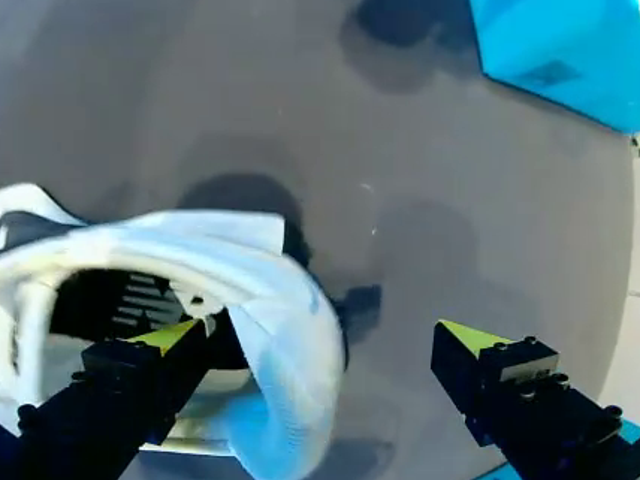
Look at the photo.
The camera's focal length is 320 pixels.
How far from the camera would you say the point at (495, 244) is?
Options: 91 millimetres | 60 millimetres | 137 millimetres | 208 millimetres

208 millimetres

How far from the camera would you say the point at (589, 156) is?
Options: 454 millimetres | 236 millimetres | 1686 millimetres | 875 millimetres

236 millimetres

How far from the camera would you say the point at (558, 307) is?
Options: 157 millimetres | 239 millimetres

239 millimetres

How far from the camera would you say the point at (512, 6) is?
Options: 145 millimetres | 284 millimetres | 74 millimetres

145 millimetres

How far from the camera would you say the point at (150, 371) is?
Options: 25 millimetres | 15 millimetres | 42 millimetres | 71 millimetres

71 millimetres

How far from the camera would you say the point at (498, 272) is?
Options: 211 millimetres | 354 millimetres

211 millimetres

